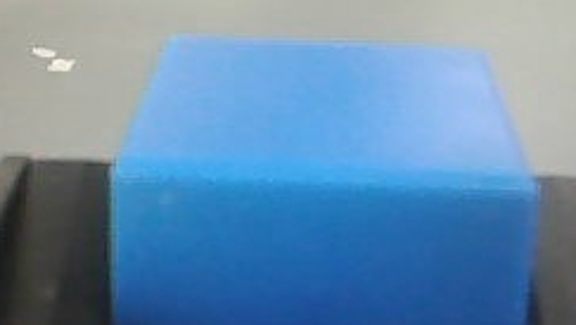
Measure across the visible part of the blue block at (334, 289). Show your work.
Real span ≈ 3.2 cm
Opposite edges: (115, 280), (527, 298)
Span in the image = √((527 − 115)² + (298 − 280)²) = 412 px
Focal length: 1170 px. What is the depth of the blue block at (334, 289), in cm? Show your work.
Depth = focal length × real span ÷ span in the image = 1170 × 3.2 ÷ 412 = 9.1 cm
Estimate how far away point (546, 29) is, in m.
2.855
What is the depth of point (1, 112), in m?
2.299
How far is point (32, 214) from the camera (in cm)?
10.1
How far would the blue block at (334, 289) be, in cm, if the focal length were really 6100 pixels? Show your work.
Depth = focal length × real span ÷ span in the image = 6100 × 3.2 ÷ 412 = 47.4 cm
